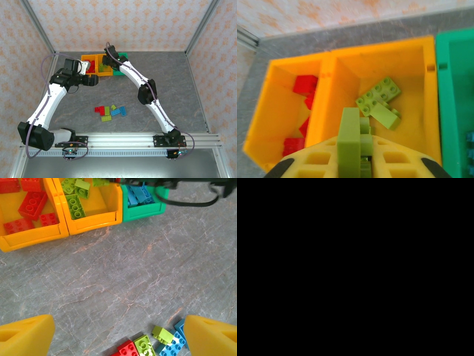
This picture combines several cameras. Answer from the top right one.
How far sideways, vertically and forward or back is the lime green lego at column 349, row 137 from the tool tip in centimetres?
Left: 0.4 centimetres, then up: 2.8 centimetres, then back: 2.4 centimetres.
